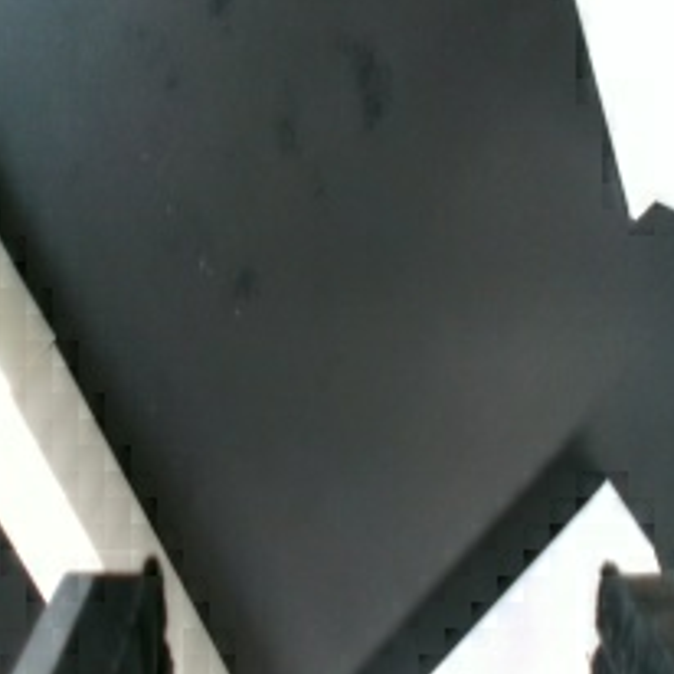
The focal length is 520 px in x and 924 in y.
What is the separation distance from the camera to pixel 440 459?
20.4cm

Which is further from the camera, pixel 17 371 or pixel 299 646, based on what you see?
pixel 299 646

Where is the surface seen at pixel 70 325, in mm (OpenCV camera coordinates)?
(-97, -2, 191)

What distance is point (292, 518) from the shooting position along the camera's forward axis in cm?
20.6

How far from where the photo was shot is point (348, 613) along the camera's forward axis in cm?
21.4

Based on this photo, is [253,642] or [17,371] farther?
[253,642]

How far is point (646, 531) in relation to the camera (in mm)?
212

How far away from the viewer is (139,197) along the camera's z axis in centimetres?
18.4

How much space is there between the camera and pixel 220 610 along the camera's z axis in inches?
8.35

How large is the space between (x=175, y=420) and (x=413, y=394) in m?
0.09

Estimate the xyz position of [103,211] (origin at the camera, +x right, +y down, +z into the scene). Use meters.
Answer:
(-0.082, -0.025, 0.184)

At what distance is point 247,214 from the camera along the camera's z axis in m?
0.19

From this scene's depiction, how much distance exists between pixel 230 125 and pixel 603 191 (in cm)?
13.5

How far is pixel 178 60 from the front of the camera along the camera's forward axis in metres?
0.18

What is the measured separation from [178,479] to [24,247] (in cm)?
7.1

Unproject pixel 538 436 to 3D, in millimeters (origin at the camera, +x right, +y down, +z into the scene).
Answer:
(79, 22, 203)

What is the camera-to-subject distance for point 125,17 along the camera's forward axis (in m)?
0.17

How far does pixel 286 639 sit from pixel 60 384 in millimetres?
103

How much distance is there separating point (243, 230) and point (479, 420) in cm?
9.9

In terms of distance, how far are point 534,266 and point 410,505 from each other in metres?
0.07
